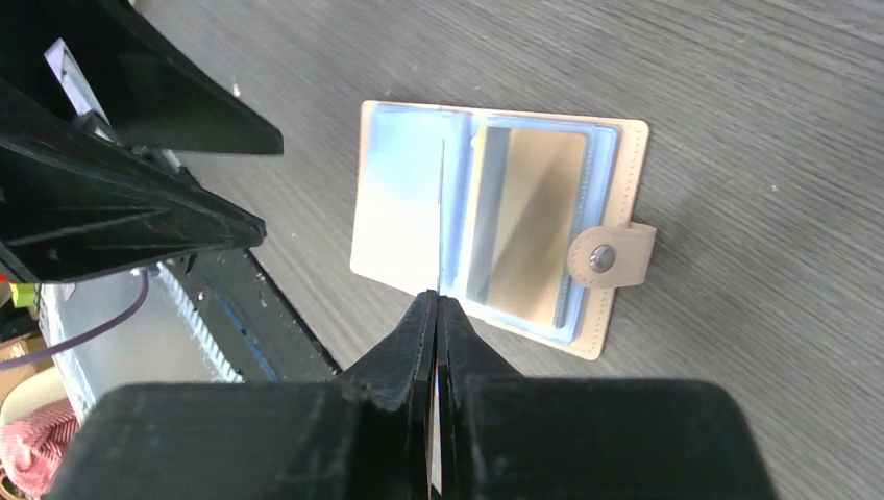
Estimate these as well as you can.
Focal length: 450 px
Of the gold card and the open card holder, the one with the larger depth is the open card holder.
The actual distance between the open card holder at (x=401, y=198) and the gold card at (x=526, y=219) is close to 75 millimeters.
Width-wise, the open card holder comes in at 104 millimeters.
